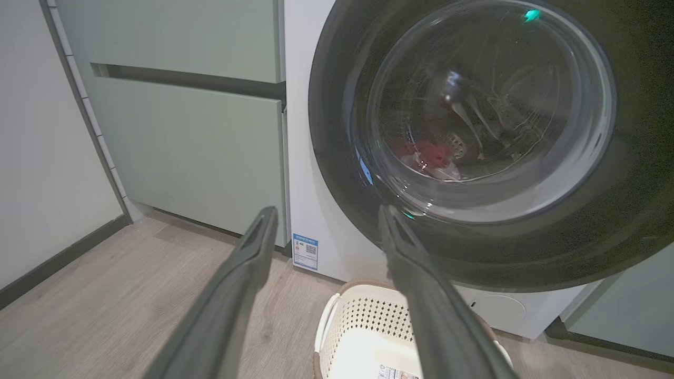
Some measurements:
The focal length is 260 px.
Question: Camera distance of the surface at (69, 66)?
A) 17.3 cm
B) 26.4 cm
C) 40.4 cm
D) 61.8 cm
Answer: D

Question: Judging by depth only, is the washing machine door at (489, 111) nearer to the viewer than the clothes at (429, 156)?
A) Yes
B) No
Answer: A

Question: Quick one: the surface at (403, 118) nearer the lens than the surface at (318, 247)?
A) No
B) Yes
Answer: B

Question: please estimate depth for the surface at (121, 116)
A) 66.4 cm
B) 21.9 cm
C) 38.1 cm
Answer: A

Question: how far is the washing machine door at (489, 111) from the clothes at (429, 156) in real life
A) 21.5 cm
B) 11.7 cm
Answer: B

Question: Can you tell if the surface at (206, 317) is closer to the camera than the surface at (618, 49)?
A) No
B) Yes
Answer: B

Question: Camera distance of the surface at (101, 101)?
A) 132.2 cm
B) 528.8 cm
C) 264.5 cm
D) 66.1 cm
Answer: D

